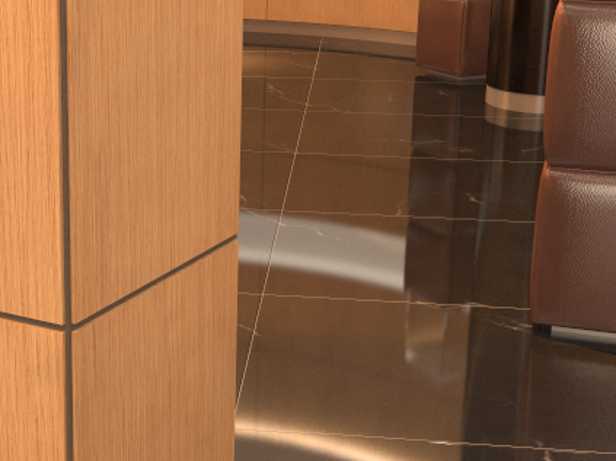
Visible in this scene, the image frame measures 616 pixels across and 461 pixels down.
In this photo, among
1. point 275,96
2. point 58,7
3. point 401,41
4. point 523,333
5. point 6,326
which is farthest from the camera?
point 401,41

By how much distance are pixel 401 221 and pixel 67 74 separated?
152 inches

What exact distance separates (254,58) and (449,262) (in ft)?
14.3

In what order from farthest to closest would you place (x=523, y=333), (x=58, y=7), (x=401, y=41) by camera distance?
(x=401, y=41), (x=523, y=333), (x=58, y=7)

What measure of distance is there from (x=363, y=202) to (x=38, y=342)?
4007mm

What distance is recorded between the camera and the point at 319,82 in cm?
796

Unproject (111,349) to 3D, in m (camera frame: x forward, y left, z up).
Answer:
(1.46, 0.22, -0.14)

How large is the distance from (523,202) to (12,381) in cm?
421

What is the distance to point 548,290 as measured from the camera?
3.94 meters

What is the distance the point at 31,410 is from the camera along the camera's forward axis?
1.42 meters

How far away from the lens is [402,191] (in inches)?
219

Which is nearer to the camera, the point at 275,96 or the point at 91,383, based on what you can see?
the point at 91,383

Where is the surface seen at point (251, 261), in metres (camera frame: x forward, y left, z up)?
(4.58, 0.20, -0.11)

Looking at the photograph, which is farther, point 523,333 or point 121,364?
point 523,333

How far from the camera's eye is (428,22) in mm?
8213

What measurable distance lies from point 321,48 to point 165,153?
7.82 m

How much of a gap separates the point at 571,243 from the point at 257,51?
5.42 m

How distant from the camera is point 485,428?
3.37 m

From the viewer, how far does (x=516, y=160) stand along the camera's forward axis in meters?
6.15

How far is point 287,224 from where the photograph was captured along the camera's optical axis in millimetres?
5022

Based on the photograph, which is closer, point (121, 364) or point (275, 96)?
point (121, 364)

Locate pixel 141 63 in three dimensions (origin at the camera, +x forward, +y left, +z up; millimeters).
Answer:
(1426, 185, 187)

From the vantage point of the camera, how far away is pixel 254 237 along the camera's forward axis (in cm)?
484
